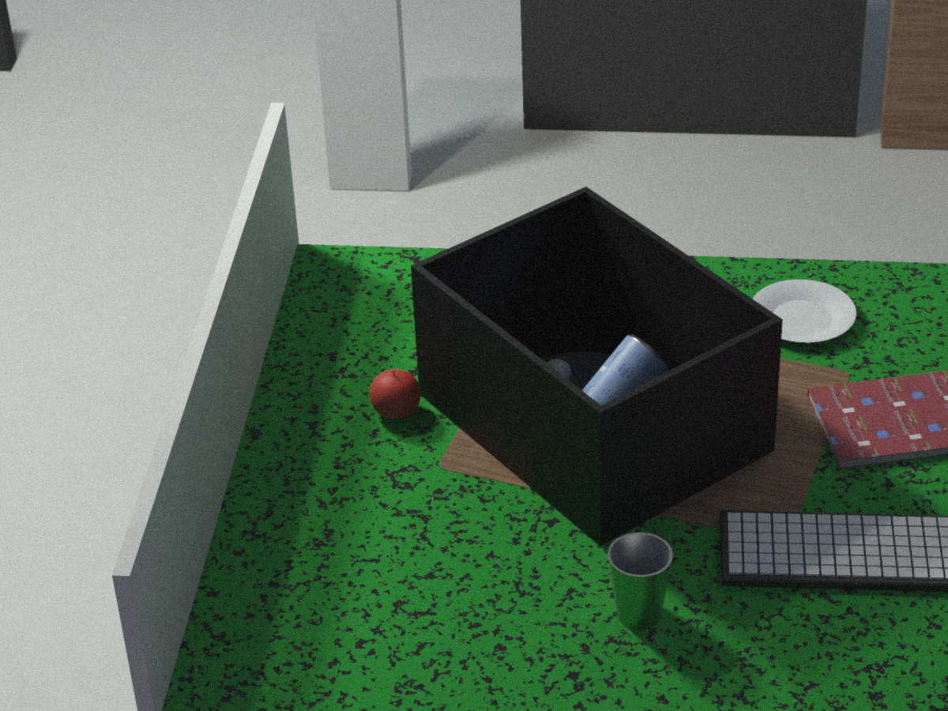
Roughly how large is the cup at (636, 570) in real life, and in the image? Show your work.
Physical size: about 11.6 cm
Opposite edges: (626, 625), (644, 532)
Size in pixels = sqrt((644 - 626)^2 + (625 - 532)^2) = 95 px
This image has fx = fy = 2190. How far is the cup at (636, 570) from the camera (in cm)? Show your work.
Depth = focal length * physical size / size in pixels = 2190 * 11.6 / 95 = 267.4 cm
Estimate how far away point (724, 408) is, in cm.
281.3
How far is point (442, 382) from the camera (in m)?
2.98
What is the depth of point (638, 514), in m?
2.81
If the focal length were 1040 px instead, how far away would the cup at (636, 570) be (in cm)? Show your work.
Depth = focal length * physical size / size in pixels = 1040 * 11.6 / 95 = 127.0 cm
